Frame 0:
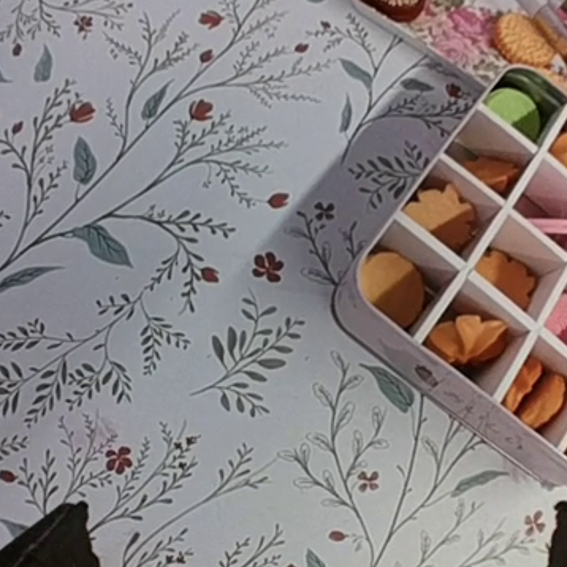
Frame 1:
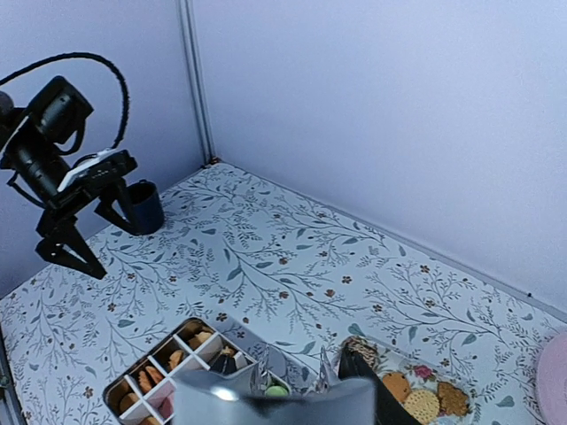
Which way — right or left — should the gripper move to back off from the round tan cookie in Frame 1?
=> left
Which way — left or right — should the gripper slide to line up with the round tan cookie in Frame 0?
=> right
